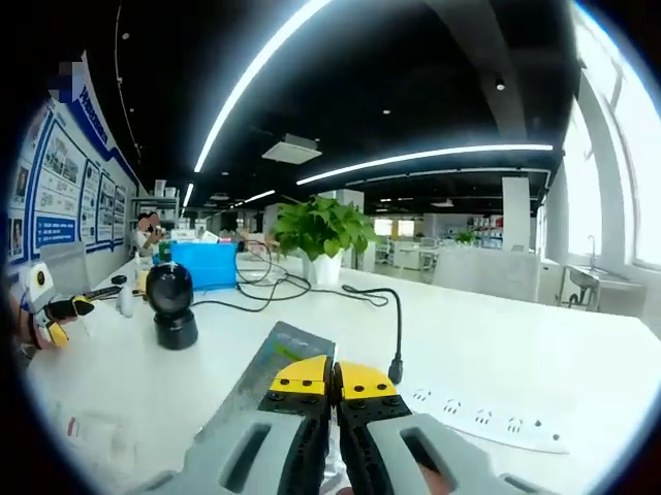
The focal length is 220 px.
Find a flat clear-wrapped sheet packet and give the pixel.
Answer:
(277, 363)

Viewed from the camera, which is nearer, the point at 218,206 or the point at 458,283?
the point at 458,283

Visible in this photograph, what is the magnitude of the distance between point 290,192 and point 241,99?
3309 mm

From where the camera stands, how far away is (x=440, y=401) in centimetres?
19.4

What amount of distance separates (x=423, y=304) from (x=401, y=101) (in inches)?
111.60

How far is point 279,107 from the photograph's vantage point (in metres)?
2.558

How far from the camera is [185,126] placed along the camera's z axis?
2531 mm

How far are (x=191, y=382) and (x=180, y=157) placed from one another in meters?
5.465

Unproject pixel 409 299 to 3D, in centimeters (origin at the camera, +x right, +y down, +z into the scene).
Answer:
(19.3, 13.3, 61.3)

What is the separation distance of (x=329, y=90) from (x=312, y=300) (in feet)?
8.984

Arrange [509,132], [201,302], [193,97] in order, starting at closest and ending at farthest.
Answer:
[201,302], [193,97], [509,132]

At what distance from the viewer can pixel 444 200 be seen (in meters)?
4.949

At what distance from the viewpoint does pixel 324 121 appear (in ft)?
9.721

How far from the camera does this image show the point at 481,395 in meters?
0.187

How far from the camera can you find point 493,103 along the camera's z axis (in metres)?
1.797

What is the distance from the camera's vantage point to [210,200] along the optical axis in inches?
212.68

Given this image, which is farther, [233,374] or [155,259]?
[155,259]

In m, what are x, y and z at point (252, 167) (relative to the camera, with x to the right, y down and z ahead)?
(-2.212, -2.117, 4.714)
